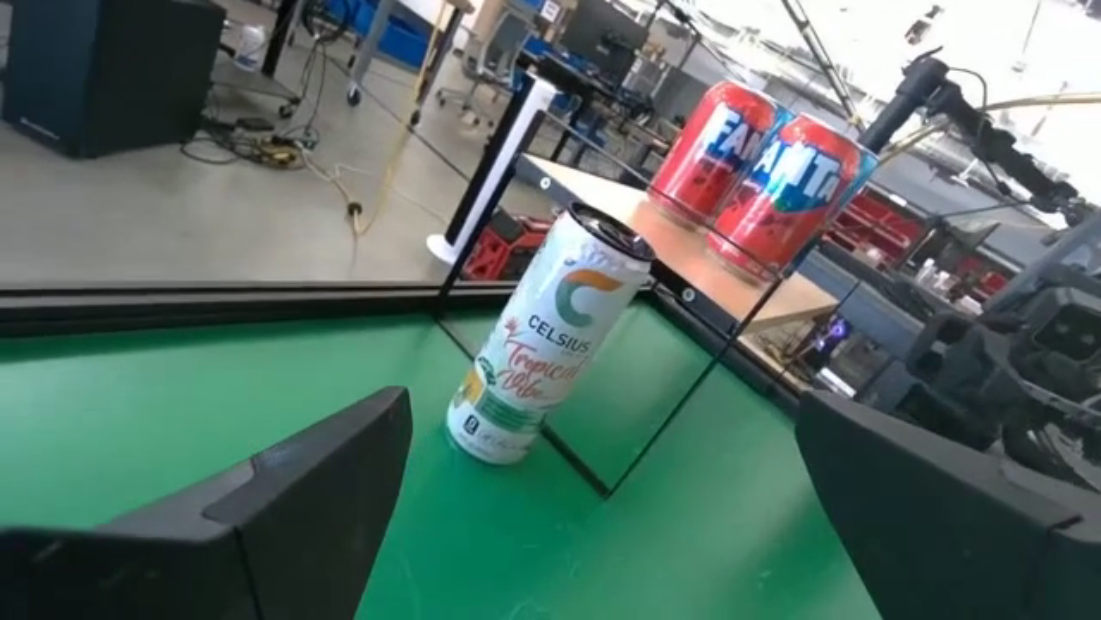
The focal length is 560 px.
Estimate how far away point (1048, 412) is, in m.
0.448
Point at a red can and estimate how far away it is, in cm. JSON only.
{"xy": [735, 119], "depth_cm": 45.9}
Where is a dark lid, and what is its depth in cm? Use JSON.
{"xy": [597, 223], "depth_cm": 29.7}
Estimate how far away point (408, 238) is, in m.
2.694
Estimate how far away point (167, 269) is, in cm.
164.9
